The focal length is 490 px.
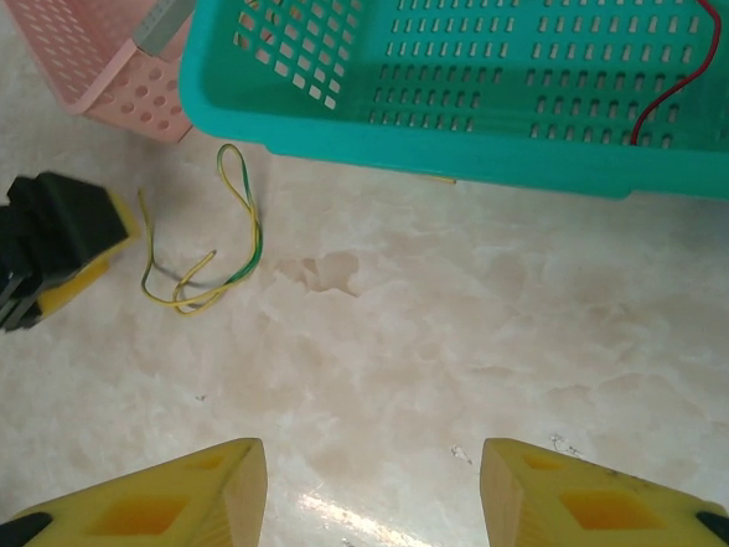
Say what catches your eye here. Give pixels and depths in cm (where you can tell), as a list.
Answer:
- red cable [713,42]
- thin yellow-and-green cable [202,268]
- teal basket [470,163]: 16.6 cm

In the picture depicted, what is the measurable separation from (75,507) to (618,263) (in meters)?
0.240

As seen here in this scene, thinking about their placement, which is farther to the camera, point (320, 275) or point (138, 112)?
point (138, 112)

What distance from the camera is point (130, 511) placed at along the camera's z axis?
0.233ft

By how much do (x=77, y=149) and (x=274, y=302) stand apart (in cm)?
25.5

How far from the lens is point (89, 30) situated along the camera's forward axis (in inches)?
16.80

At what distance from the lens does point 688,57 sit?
9.23 inches

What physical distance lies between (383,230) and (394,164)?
0.114 m

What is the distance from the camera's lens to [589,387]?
0.771 feet

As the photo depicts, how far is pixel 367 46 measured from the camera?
0.307 m

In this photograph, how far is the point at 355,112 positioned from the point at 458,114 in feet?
0.219

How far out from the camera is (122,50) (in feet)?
0.943

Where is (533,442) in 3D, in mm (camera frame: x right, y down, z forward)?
(85, 85, 242)

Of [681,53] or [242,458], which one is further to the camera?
[681,53]

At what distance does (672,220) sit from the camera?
23.0 centimetres

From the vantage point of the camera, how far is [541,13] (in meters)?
0.267

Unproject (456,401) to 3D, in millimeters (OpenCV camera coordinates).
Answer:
(50, 69, 261)
